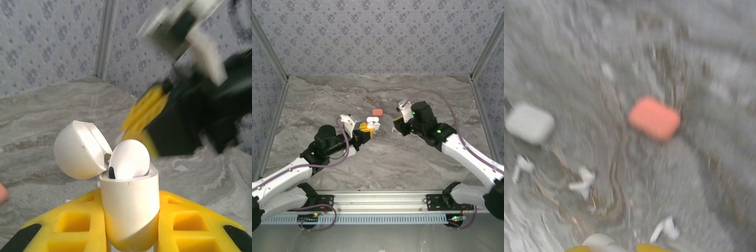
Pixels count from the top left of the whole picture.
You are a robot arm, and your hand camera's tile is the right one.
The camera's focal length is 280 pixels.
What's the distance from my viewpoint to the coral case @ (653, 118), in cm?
32.9 cm, roughly.
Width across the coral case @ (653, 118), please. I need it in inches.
Around 1.7 in across.
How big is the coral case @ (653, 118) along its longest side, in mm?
61 mm end to end.
